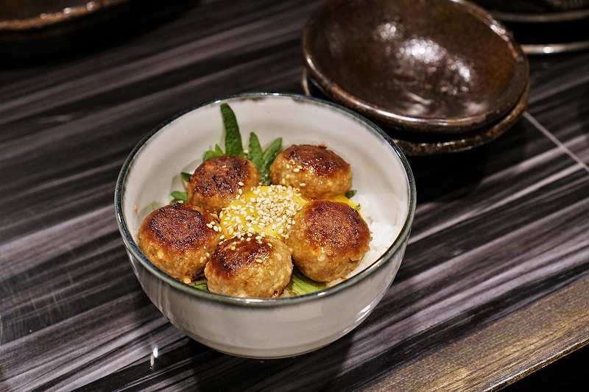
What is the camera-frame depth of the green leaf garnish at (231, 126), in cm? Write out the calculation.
Opposite edges: (228, 104), (234, 155)
Physical span across the line of sight ≈ 2.8 cm
Span in the image = √((234 − 228)² + (155 − 104)²) = 51 px
Focal length ≈ 1120 px
Distance = focal length × physical span / span in the image = 1120 × 2.8 / 51 = 61.5 cm
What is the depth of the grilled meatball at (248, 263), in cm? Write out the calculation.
Opposite edges: (205, 267), (293, 267)
Physical span across the line of sight ≈ 4.3 cm
Span in the image = 293 − 205 = 88 px
Distance = focal length × physical span / span in the image = 1120 × 4.3 / 88 = 54.7 cm
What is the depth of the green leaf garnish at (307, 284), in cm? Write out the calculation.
Opposite edges: (286, 287), (326, 287)
Physical span across the line of sight ≈ 2.0 cm
Span in the image = 326 − 286 = 40 px
Distance = focal length × physical span / span in the image = 1120 × 2.0 / 40 = 56.0 cm
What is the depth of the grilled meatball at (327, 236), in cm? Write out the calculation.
Opposite edges: (285, 240), (370, 240)
Physical span across the line of sight ≈ 4.3 cm
Span in the image = 370 − 285 = 85 px
Distance = focal length × physical span / span in the image = 1120 × 4.3 / 85 = 56.7 cm
